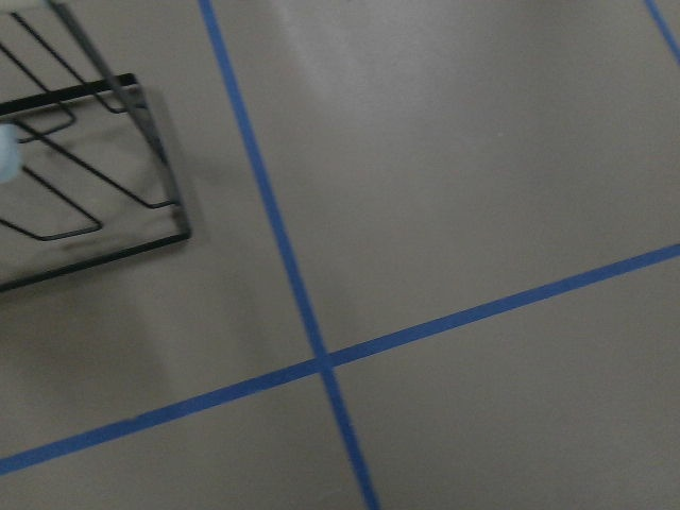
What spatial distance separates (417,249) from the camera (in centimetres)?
38.1

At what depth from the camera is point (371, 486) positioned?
13.34 inches

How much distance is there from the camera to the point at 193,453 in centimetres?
33.0

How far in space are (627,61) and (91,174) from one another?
46.5cm

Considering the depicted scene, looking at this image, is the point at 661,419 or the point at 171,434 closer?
the point at 171,434

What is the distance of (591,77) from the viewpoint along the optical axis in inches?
17.15

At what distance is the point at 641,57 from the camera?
447 millimetres

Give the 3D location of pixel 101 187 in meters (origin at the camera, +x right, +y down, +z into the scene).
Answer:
(-0.176, -0.051, 0.363)

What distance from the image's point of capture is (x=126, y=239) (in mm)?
357

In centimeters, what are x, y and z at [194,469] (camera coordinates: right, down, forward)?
(-9.7, 14.1, 32.8)

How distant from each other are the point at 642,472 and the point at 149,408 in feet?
1.17

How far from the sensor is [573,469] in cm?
35.6

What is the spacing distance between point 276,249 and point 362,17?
8.57 inches

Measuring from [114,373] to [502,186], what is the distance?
0.32 meters

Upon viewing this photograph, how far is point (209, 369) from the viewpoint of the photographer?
0.34 meters

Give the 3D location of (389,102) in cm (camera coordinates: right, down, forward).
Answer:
(4.1, -12.8, 40.7)

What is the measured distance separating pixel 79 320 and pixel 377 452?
22.7cm

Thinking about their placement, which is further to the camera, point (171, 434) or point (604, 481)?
point (604, 481)

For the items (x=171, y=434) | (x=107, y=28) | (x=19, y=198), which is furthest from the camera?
(x=107, y=28)

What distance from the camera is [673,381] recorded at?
37.9 centimetres

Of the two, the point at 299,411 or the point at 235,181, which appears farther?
the point at 235,181

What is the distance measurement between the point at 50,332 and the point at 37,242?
0.07 m

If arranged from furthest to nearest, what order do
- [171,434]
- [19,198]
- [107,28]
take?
[107,28]
[19,198]
[171,434]
